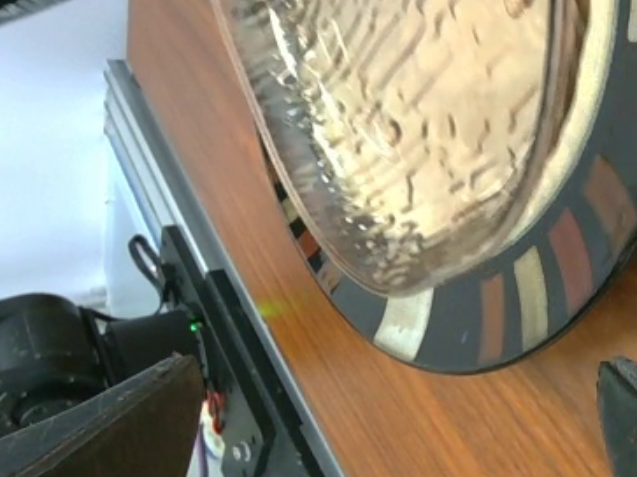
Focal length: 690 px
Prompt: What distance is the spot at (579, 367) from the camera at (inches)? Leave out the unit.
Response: 7.7

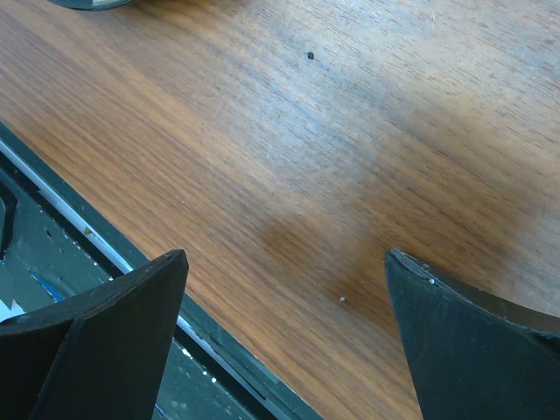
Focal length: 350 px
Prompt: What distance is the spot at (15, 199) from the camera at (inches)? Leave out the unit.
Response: 10.7

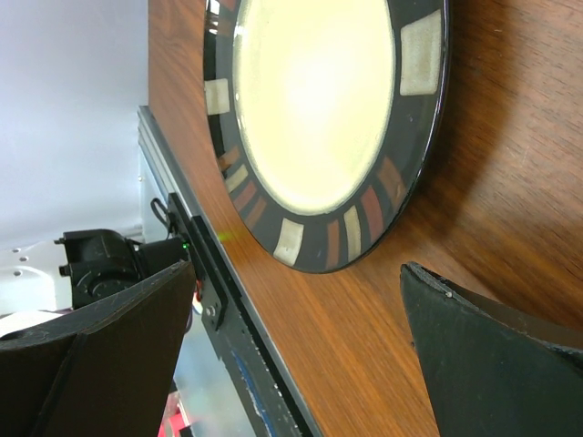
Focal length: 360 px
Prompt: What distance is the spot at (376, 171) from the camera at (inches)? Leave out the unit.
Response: 6.5

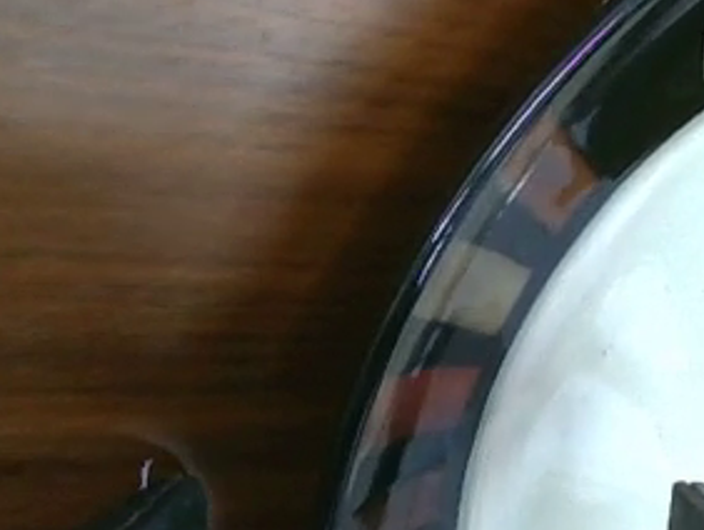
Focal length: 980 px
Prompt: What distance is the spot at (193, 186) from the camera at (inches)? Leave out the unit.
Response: 5.4

